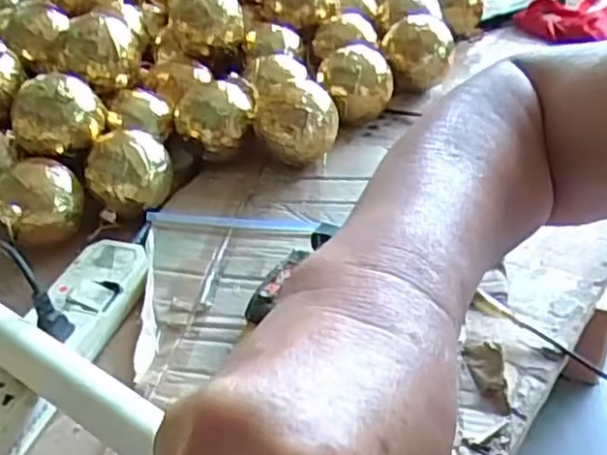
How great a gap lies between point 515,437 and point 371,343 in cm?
28.4

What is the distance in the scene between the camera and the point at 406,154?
0.951ft

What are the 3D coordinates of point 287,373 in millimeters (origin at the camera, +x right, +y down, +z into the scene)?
(-4, 34, 168)

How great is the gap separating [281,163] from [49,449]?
1.097 ft

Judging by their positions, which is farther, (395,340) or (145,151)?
(145,151)

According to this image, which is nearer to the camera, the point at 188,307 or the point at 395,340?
the point at 395,340

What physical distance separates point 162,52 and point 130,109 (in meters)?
0.15

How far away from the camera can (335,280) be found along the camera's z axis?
0.710ft

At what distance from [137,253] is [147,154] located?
3.82 inches

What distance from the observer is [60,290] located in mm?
529

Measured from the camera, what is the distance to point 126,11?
815 mm

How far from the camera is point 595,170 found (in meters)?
0.31

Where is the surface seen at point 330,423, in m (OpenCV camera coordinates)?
(0.006, 0.042, 0.155)

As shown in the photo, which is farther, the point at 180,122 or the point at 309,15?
the point at 309,15

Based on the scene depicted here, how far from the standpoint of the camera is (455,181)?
0.27 m

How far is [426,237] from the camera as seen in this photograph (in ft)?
0.76

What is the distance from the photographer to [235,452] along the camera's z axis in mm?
152

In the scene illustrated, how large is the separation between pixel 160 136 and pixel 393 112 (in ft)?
0.80

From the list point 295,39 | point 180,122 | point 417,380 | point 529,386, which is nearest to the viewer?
point 417,380

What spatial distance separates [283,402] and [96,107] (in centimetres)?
51.6

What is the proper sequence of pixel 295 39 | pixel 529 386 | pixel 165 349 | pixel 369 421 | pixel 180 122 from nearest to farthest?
pixel 369 421
pixel 529 386
pixel 165 349
pixel 180 122
pixel 295 39

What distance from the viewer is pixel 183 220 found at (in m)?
0.62

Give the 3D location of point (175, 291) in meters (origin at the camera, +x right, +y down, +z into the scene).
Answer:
(-0.098, 0.050, 0.553)
